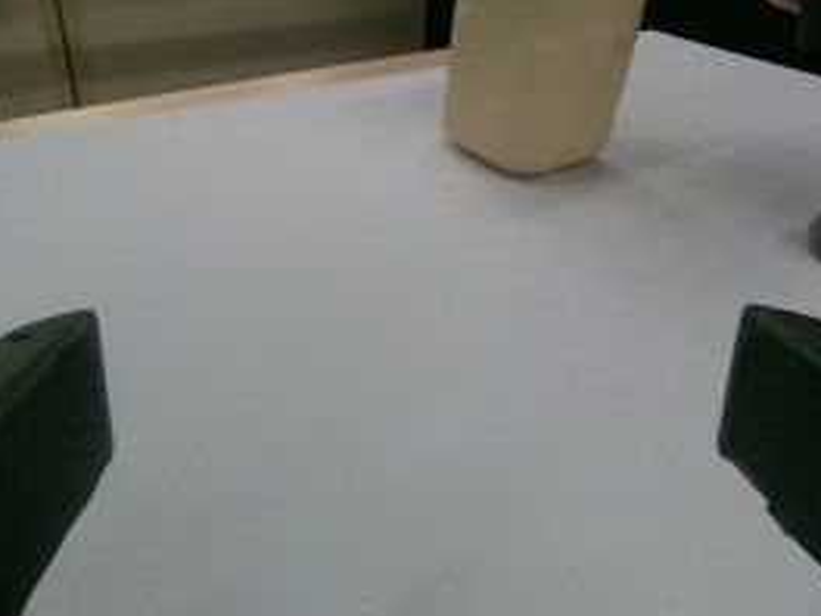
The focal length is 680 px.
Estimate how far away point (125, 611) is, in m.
0.168
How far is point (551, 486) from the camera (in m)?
0.206
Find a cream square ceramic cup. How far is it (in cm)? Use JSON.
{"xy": [548, 17], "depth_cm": 33.0}
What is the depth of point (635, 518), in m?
0.197
